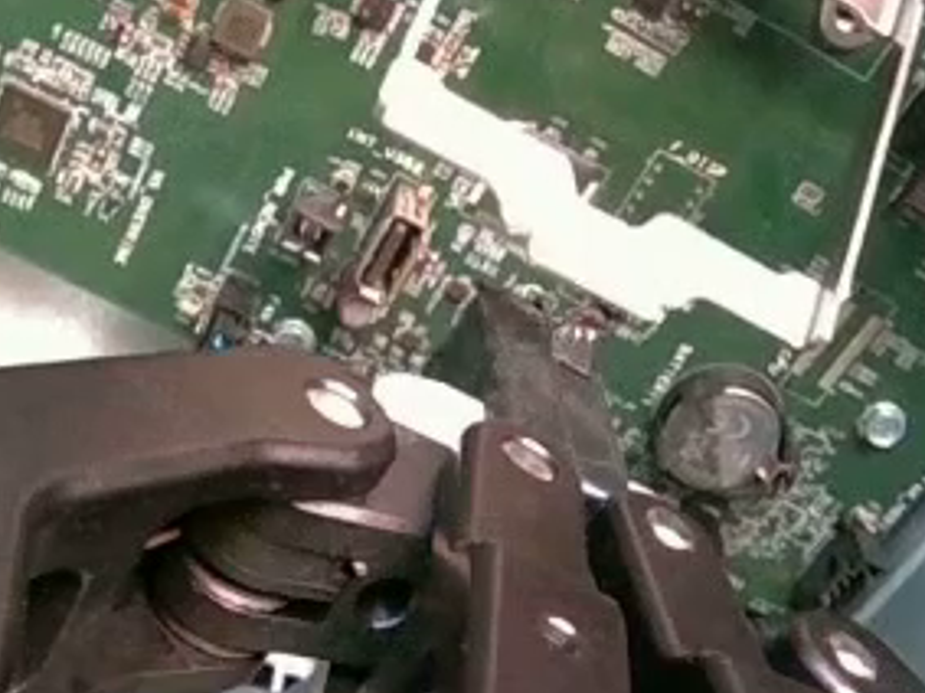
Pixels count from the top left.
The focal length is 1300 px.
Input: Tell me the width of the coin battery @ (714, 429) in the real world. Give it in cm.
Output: Something like 2.2cm.
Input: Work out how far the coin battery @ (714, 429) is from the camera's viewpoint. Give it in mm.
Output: I'd say 216mm.
